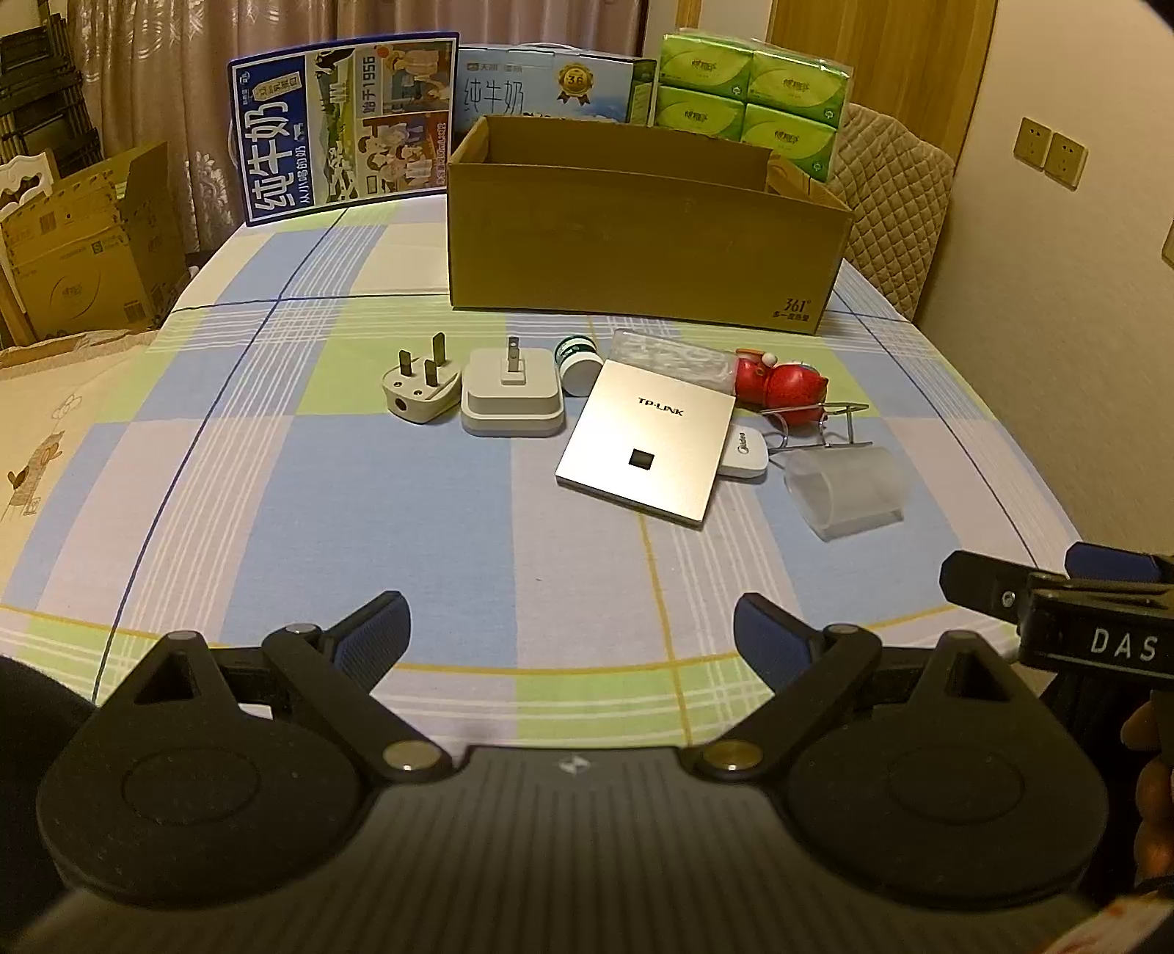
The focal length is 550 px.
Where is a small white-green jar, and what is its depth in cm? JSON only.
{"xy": [578, 362], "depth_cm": 35.2}
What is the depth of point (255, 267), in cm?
48.6
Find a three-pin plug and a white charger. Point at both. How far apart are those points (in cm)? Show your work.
Three-pin plug: pixel (419, 387), depth ~ 33.2 cm
White charger: pixel (512, 393), depth ~ 32.2 cm
Difference across the image ~ 6.1 cm
Depth difference = 33.2 - 32.2 = 1.0 cm
Straight-line distance = sqrt(difference across the image**2 + depth difference**2) = sqrt(6.1**2 + 1.0**2) = 6.2 cm
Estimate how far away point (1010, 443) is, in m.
0.39
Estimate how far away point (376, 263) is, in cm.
49.7
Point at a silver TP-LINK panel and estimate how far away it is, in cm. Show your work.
Location: (650, 450)
Edge pixels: (578, 419), (719, 463)
Size in the image = sqrt((719 - 578)**2 + (463 - 419)**2) = 148 px
True size ~ 8.5 cm
Depth = focal length * true size / size in the image = 550 * 8.5 / 148 = 31.6 cm
